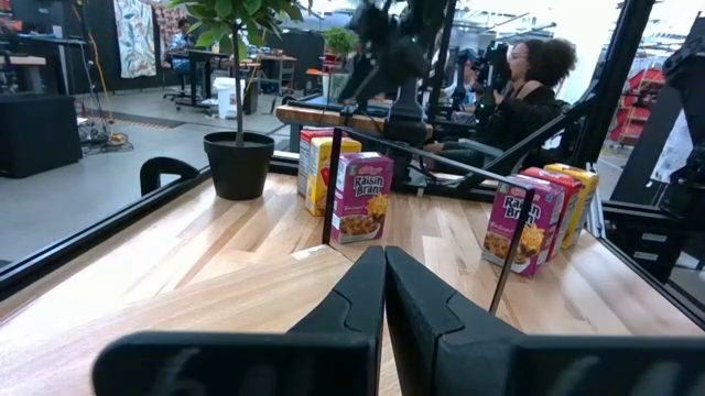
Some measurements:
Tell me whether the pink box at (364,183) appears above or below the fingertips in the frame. above
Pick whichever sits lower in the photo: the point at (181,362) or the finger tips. the point at (181,362)
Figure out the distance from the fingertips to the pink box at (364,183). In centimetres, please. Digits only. 39.3
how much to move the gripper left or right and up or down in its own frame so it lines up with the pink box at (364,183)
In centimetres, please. right: 0.1, down: 9.1
